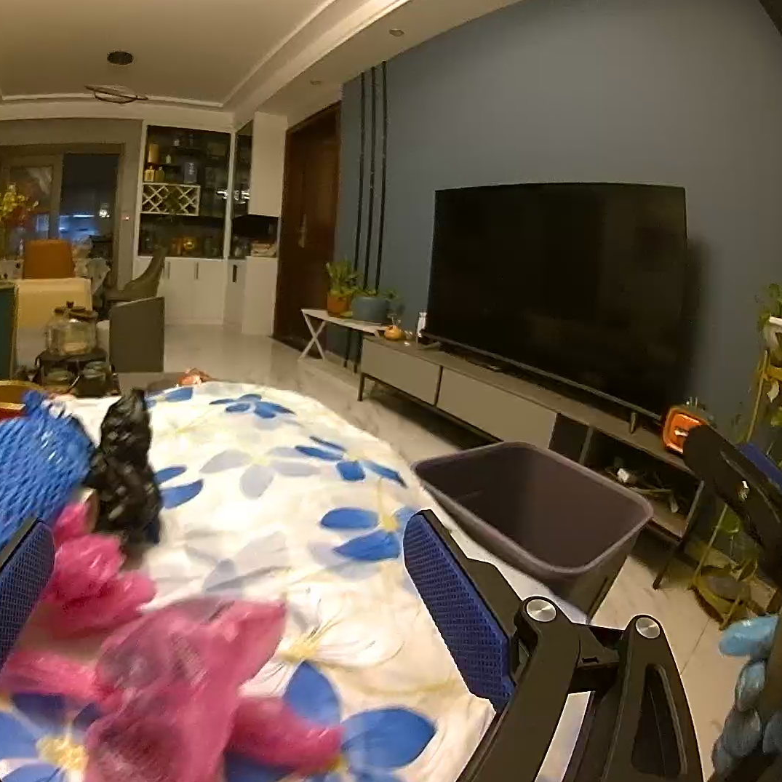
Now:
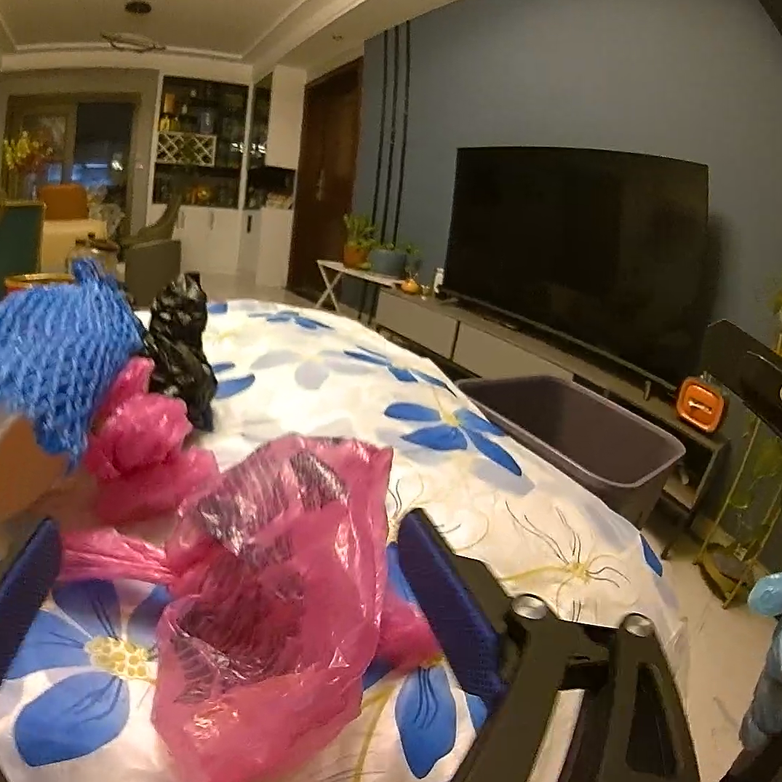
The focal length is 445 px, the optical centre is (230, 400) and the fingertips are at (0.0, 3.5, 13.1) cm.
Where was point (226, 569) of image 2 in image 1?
[127, 706]
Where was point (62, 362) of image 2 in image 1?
[4, 518]
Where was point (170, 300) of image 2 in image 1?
[116, 420]
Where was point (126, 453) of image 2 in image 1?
[65, 589]
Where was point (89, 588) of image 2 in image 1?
[40, 697]
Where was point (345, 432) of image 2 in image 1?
[277, 547]
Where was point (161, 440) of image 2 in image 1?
[93, 579]
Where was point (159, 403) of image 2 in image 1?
[92, 545]
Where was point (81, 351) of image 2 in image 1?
[22, 503]
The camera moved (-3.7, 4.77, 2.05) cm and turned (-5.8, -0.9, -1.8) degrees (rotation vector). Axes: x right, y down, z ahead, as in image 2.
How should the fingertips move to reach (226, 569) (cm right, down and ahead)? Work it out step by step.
Match in image 1: (127, 706)
Lens distortion: too large to triangulate
Estimated depth ≈ 11.5 cm
Right of the camera ≈ -0.1 cm
Down from the camera ≈ 4.6 cm
From the fingertips = (right, down, depth) - fingertips = (-0.1, 4.6, 11.5) - (0.0, 3.5, 13.1) = (-0.1, 1.1, -1.6) cm
Between the fingers? yes
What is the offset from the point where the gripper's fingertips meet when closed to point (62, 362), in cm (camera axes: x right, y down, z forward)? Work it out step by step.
Match in image 1: (4, 518)
Lens distortion: too large to triangulate
Estimated depth ≈ 16.9 cm
Right of the camera ≈ -6.8 cm
Down from the camera ≈ -1.5 cm
From the fingertips = (right, down, depth) - fingertips = (-6.8, -1.5, 16.9) - (0.0, 3.5, 13.1) = (-6.8, -5.0, 3.8) cm
Between the fingers? no
